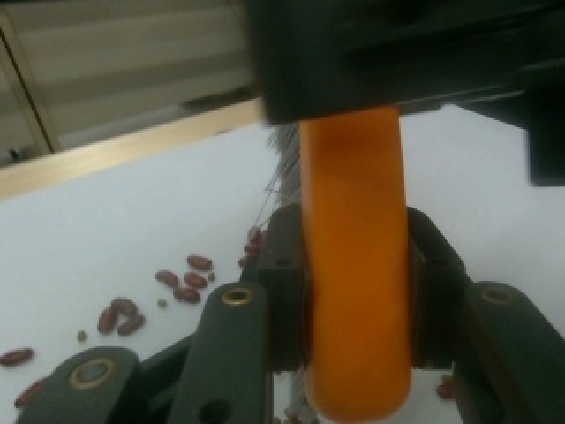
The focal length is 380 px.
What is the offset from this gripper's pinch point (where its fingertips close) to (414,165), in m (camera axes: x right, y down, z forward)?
(0.107, -0.052, 0.242)

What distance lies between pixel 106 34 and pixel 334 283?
1429mm

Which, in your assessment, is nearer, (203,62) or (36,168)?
(36,168)

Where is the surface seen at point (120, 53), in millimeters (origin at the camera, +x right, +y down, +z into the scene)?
(-532, -524, 1305)

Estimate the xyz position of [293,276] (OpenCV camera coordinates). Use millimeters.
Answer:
(2, 13, 78)

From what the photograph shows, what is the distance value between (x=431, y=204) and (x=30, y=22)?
1291mm

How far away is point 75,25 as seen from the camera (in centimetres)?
119.8

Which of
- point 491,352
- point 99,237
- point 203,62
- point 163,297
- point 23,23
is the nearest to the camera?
point 491,352

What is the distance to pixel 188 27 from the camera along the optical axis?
1382mm

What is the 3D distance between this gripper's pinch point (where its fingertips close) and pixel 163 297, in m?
0.157

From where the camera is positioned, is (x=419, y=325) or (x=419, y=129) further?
(x=419, y=129)

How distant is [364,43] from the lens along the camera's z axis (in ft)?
0.233

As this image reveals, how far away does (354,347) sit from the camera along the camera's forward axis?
7.9cm

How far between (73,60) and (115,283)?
49.10 inches

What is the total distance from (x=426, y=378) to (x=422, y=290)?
5.39 inches

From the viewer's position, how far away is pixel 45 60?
1.197m

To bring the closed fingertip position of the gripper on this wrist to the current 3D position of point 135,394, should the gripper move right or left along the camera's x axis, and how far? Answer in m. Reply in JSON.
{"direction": "left", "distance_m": 0.039}

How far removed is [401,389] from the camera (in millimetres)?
80

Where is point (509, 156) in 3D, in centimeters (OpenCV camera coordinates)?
(22.7, -5.6, 36.6)

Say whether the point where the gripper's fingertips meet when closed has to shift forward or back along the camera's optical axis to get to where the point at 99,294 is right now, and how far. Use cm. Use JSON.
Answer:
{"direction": "forward", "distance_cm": 12.5}

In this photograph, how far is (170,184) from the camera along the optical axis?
0.330 meters

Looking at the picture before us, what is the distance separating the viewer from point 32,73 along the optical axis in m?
1.193

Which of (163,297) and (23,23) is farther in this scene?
(23,23)

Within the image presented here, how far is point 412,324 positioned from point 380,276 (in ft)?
0.040

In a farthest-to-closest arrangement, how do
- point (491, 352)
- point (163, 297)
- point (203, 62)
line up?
point (203, 62) → point (163, 297) → point (491, 352)

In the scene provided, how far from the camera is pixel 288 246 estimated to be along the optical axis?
8.6 cm

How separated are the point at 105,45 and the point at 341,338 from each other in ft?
4.708
